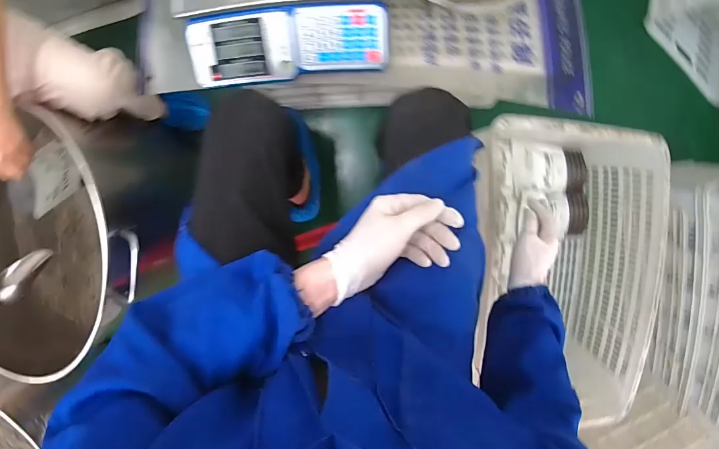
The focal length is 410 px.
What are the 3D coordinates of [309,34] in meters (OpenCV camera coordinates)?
(-0.059, -0.273, 0.530)

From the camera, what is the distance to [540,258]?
516 millimetres

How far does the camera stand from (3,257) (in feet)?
2.148

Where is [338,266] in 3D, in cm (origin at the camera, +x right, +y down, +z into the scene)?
(-2.1, 4.1, 38.8)

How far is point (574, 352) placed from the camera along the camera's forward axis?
1018 millimetres

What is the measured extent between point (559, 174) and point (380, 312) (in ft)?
2.521

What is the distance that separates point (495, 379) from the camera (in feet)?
1.604

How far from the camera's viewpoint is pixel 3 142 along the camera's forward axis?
1.319 feet

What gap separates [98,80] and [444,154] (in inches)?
20.20

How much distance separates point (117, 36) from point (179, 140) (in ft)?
1.080

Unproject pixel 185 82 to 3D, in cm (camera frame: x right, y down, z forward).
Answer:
(-25.9, -23.1, 56.3)

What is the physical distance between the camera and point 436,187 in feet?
1.497

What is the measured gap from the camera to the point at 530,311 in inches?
19.07

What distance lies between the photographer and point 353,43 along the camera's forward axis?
54.2 cm

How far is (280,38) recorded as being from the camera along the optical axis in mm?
529
